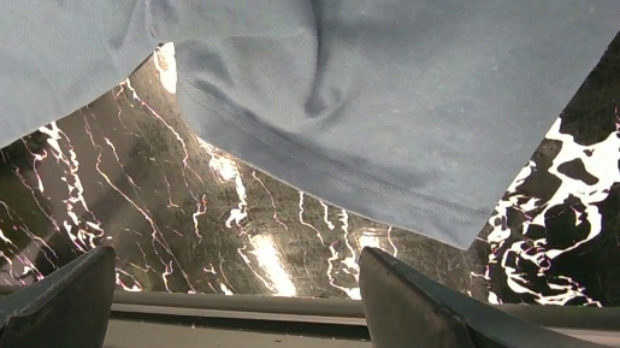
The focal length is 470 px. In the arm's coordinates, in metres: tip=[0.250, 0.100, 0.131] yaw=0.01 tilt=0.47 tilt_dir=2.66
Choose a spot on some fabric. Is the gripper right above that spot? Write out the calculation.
Fabric: pixel (384, 54)
Spot straight below the gripper: (335, 99)
Error right in the image ≈ 0.020 m
Error up in the image ≈ 0.027 m
Image right, in the arm's axes = (cos(yaw), sin(yaw)) = (cos(0.01), sin(0.01)) = (1.000, 0.010)
Image up, in the arm's axes = (-sin(yaw), cos(yaw)) = (-0.010, 1.000)
Move = error right × image right + error up × image up = 0.020 × (1.000, 0.010) + 0.027 × (-0.010, 1.000) = (0.020, 0.027) m
Target = tip + move = (0.250, 0.100) + (0.020, 0.027) = (0.270, 0.127) m
Length of the move = √(0.020² + 0.027²) = 0.034 m
Lined up (within 0.02 m)? 0.034 ≥ 0.02, so no
